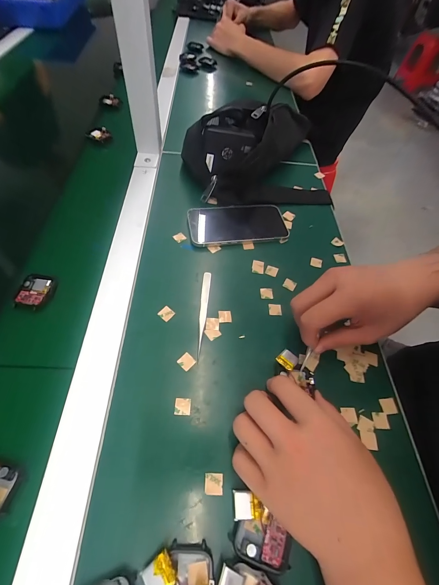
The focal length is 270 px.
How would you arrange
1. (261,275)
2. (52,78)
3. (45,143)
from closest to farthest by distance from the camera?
(261,275) < (52,78) < (45,143)

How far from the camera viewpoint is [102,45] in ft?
3.440

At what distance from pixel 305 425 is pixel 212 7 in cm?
153.1

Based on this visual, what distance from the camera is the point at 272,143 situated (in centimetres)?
41.9

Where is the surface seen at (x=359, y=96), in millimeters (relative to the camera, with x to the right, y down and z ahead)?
(463, -649, 898)

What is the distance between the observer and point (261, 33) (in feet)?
3.335

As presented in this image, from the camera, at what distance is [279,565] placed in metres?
0.204

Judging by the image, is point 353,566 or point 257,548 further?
point 257,548

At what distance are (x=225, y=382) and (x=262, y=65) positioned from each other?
915 millimetres

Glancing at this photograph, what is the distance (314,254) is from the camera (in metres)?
0.401

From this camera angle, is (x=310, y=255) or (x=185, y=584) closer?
(x=185, y=584)

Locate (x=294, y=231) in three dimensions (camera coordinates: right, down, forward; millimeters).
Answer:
(116, -95, 420)

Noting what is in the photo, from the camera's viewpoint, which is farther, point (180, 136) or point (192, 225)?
point (180, 136)

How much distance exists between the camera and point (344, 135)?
101.9cm

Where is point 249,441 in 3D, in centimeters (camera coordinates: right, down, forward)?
(2.4, 11.9, 21.6)

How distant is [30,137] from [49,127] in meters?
0.115

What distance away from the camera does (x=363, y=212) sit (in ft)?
6.071

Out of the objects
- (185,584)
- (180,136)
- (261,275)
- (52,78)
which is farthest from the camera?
(52,78)

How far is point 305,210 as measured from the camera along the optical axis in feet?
1.477

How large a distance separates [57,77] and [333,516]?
158.8 cm

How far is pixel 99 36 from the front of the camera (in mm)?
1039

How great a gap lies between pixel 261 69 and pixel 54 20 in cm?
66.0

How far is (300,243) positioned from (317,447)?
289 mm
